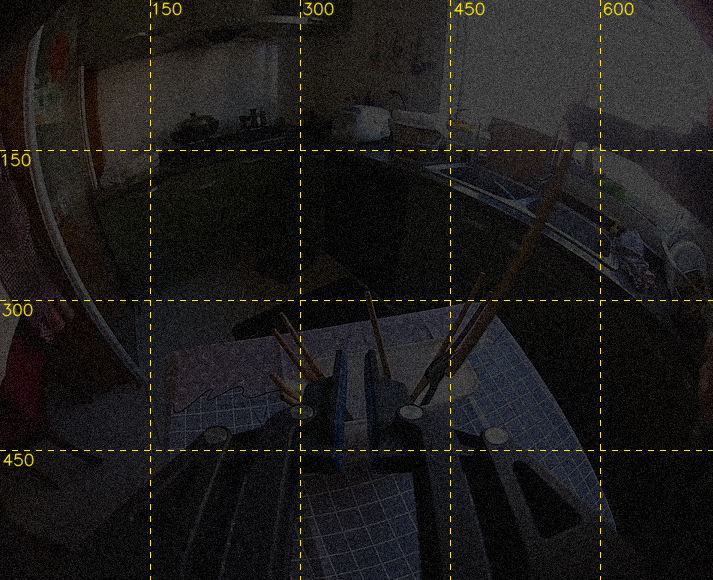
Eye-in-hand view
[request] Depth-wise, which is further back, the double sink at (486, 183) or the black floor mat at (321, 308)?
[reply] the black floor mat
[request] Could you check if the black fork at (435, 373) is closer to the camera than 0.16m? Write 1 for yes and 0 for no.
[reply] 0
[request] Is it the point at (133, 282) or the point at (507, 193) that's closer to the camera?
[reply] the point at (507, 193)
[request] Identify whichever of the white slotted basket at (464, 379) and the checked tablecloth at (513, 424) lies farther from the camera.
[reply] the checked tablecloth
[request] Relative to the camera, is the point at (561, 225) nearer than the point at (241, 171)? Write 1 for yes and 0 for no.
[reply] 1
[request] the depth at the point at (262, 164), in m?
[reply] around 1.44m
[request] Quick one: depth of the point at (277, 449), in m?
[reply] around 0.06m
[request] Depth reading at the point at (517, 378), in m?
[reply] around 0.39m
